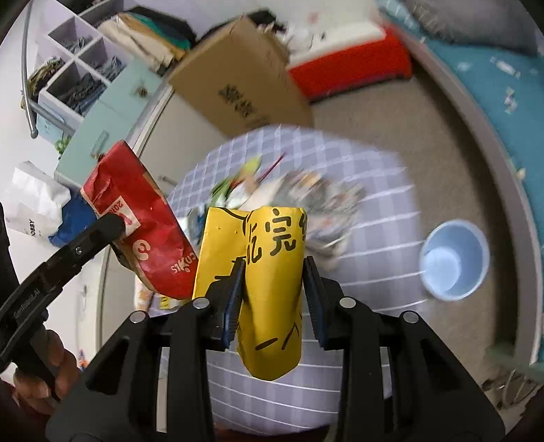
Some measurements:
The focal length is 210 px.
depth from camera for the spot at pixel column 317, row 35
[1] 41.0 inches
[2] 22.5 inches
1
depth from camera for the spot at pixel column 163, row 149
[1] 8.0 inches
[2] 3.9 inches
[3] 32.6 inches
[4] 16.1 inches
3
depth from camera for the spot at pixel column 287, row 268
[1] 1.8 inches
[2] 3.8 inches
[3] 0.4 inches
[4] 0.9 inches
2
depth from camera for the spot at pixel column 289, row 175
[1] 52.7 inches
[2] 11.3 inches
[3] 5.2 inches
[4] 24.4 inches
2
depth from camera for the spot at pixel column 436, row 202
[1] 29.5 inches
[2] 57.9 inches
1
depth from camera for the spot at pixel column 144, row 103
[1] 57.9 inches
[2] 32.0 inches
2
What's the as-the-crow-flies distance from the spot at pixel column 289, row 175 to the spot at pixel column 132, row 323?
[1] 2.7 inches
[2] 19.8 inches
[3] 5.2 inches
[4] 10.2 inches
4
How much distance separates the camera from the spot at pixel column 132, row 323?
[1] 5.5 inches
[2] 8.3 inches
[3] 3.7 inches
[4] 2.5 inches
4
